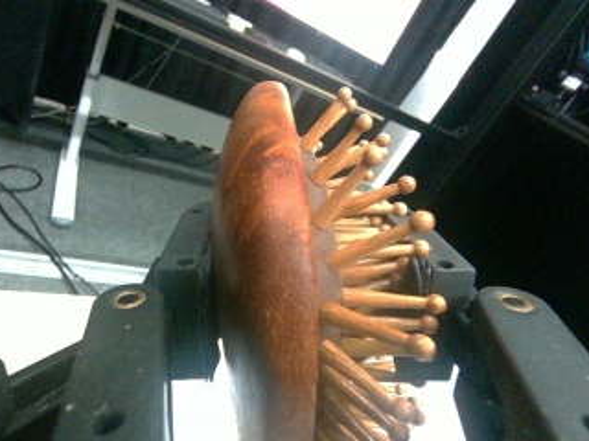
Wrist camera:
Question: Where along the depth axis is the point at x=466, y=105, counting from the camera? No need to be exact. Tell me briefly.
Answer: 1346 mm or so.

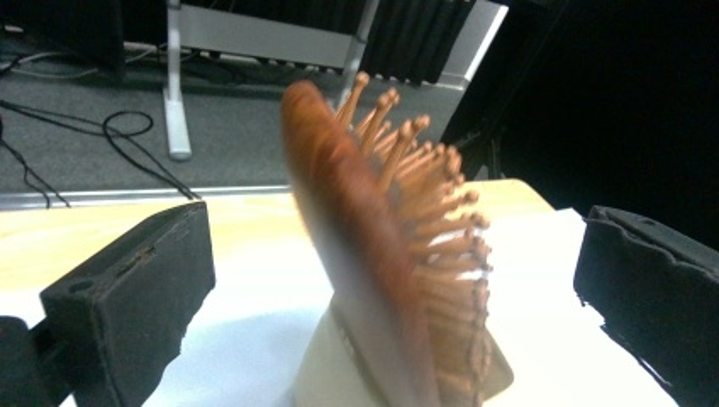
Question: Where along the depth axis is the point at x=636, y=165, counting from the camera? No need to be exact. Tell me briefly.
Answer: 1033 mm or so.

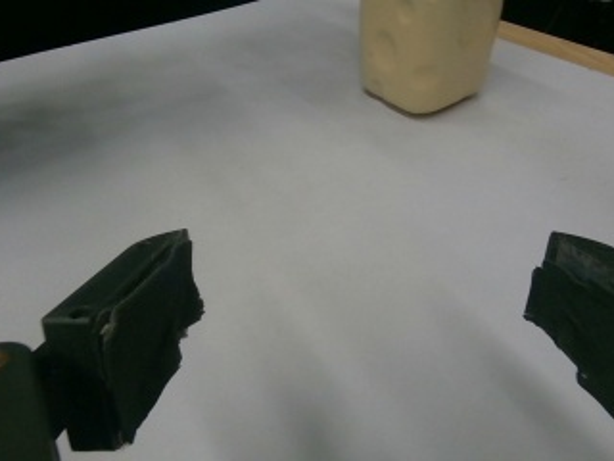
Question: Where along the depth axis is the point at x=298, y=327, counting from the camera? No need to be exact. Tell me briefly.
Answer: 199 mm or so.

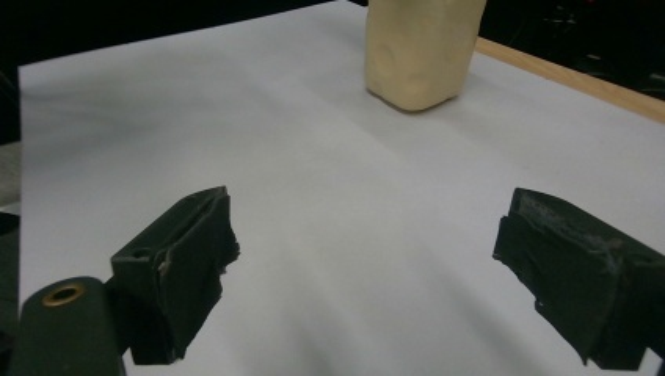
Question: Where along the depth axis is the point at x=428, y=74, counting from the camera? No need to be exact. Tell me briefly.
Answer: 302 mm or so.

